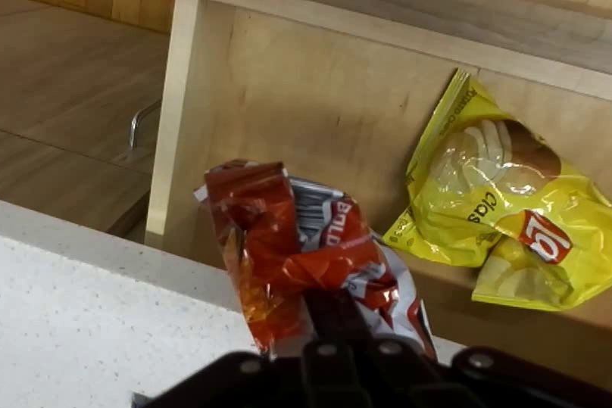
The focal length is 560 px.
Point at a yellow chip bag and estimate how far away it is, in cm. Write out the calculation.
Location: (540, 204)
Edges: (415, 149), (601, 293)
Span in the image = √((601 − 415)² + (293 − 149)²) = 235 px
Real span ≈ 15.3 cm
Depth = focal length × real span / span in the image = 560 × 15.3 / 235 = 36.5 cm
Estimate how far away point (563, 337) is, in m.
0.427
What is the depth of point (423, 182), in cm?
39.8
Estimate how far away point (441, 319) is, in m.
0.444
